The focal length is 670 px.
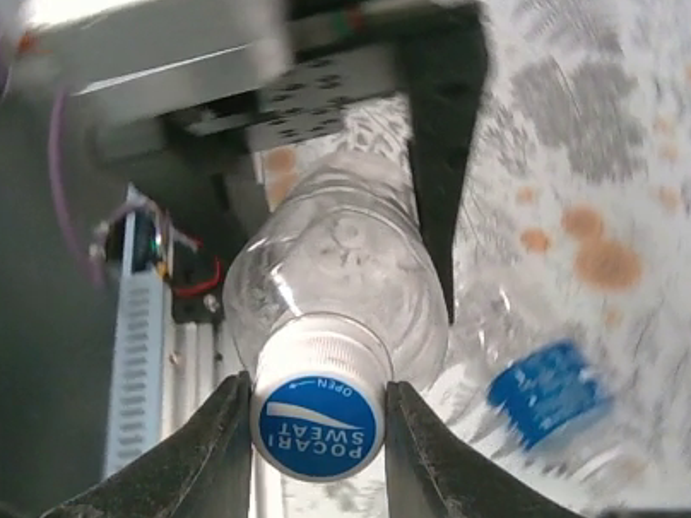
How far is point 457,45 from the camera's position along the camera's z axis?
0.166 meters

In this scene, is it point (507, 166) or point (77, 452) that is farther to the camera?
point (507, 166)

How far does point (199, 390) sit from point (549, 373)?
25.4 cm

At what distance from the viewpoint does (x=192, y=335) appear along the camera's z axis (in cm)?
52.6

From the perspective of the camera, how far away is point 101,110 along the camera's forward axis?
0.424ft

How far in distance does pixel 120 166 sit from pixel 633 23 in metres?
0.596

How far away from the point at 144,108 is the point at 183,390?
401 mm

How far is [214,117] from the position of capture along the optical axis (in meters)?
0.207

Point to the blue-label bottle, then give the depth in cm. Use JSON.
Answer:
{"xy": [549, 399], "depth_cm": 38.7}

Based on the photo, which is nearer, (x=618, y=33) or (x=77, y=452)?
(x=77, y=452)

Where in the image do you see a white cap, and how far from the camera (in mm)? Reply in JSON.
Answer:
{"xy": [318, 416], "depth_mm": 134}

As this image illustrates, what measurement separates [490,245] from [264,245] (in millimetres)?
367

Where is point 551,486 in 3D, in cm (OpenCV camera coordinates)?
(13.0, 14.3, 41.6)

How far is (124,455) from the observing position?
1.564 feet

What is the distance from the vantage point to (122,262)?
583 millimetres

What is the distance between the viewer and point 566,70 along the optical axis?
0.620 m

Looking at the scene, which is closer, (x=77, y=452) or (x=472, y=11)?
(x=472, y=11)

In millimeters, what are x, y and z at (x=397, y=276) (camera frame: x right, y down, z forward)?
(14, 5, 181)

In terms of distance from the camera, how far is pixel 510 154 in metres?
0.575
